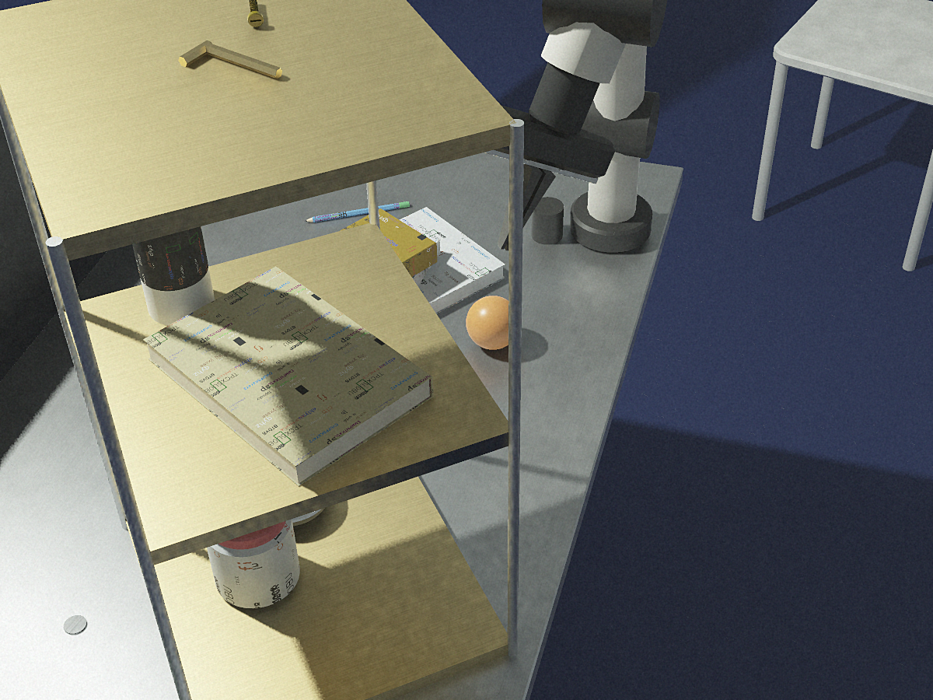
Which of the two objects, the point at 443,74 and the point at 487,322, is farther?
the point at 487,322

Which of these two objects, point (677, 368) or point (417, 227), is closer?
point (417, 227)

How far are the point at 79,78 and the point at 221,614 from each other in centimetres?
57.5

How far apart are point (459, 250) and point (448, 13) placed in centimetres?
251.5

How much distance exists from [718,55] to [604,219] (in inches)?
89.59

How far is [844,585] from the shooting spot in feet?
7.688

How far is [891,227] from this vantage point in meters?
3.151

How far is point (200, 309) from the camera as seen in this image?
1128mm

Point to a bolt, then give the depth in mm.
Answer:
[254, 15], 952 mm

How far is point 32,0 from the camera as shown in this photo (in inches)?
163.29

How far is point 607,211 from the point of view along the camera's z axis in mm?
1692

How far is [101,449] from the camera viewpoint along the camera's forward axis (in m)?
1.289

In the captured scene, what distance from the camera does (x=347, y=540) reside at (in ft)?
4.367

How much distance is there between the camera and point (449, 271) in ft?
5.423

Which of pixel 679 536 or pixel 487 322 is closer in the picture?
pixel 487 322

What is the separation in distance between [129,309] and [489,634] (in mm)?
456

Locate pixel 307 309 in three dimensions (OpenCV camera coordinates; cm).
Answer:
(-13.8, -3.5, 112.5)

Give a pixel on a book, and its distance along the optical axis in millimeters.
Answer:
[289, 373], 1064 millimeters

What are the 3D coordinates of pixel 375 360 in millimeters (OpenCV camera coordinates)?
(-75, 9, 1074)
